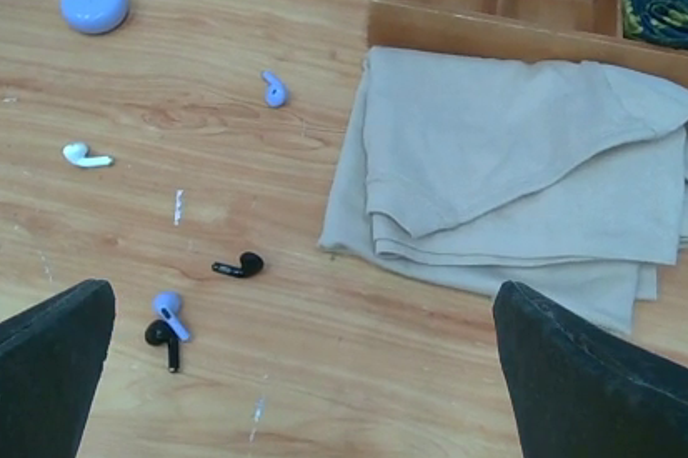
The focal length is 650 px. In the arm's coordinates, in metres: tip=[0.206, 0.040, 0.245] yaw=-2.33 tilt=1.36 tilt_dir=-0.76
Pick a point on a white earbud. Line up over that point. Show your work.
White earbud: at (77, 150)
Where the gripper would land: (304, 451)
Offset right in the picture ≈ -0.158 m
Offset up in the picture ≈ 0.190 m
Picture right, in the arm's axes = (cos(yaw), sin(yaw)) = (cos(-2.33), sin(-2.33)) = (-0.688, -0.725)
Picture up, in the arm's axes = (-sin(yaw), cos(yaw)) = (0.725, -0.688)
Move = offset right × picture right + offset up × picture up = -0.158 × (-0.688, -0.725) + 0.190 × (0.725, -0.688) = (0.246, -0.016) m
Target = tip + move = (0.206, 0.040) + (0.246, -0.016) = (0.452, 0.024) m
Length of the move = √(0.246² + (-0.016)²) = 0.247 m
Lined up already (within 0.02 m)? 0.247 ≥ 0.02, so no
